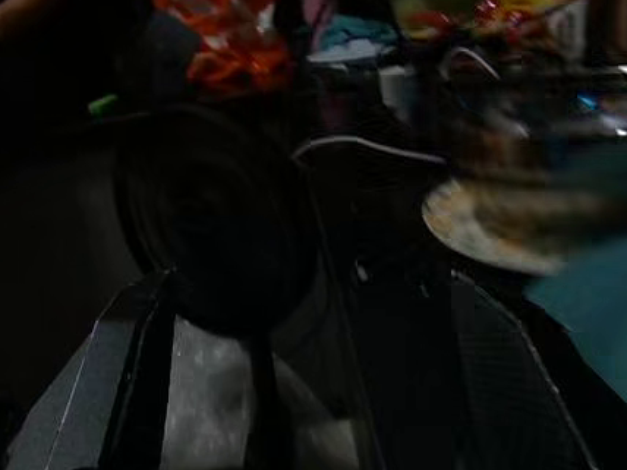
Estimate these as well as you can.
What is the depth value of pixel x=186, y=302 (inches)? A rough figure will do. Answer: Roughly 33 in from the viewpoint.
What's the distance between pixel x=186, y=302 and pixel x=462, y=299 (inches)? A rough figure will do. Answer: 30 in
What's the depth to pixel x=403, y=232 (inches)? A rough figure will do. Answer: That's 16 in.
